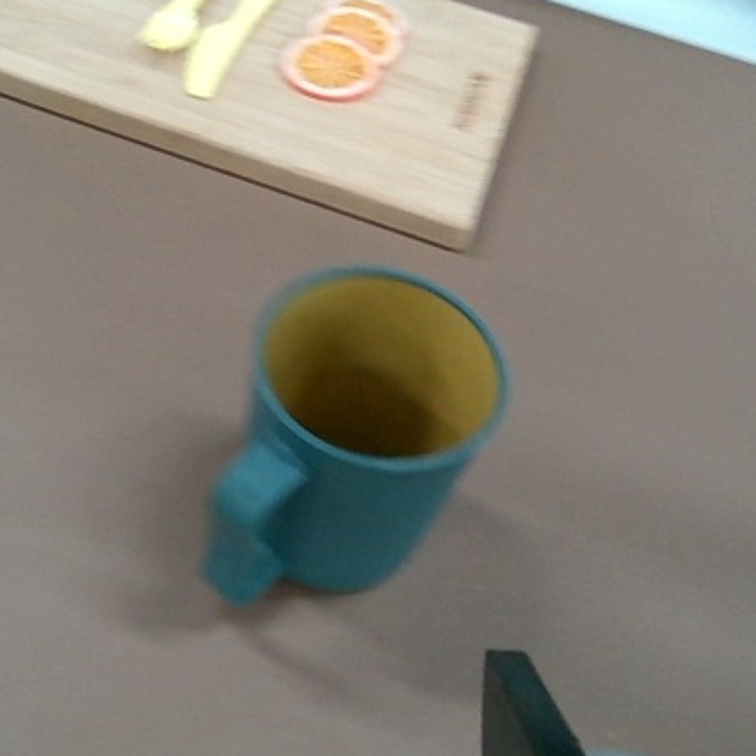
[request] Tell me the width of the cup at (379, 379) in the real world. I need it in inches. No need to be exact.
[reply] ~3 inches
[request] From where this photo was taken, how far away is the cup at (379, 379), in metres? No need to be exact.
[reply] ~0.32 metres
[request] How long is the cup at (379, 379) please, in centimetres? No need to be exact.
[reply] ~12 centimetres
